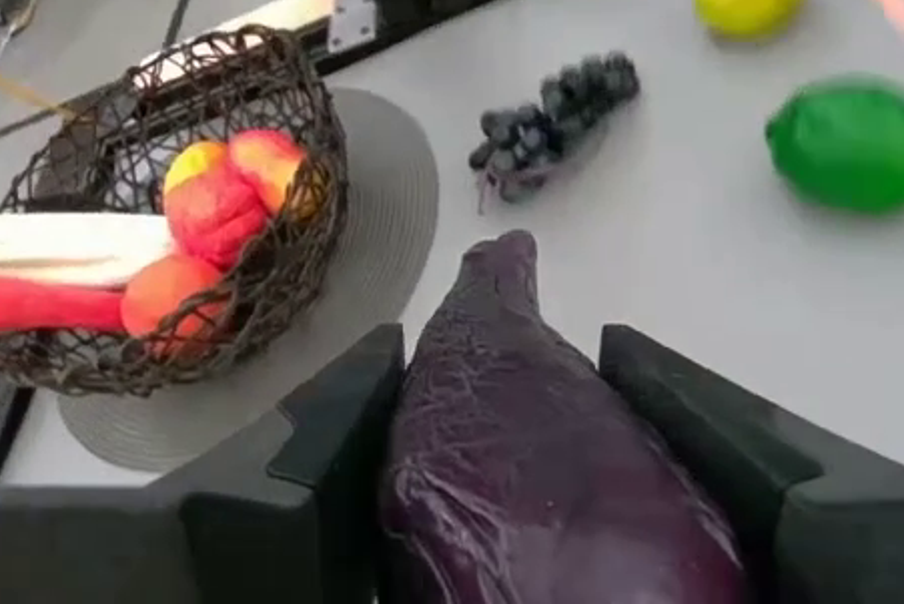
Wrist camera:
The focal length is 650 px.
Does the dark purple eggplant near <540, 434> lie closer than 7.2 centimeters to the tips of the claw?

yes

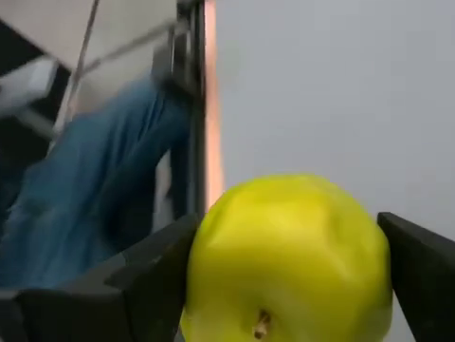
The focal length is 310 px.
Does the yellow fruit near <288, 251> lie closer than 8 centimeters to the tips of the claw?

yes

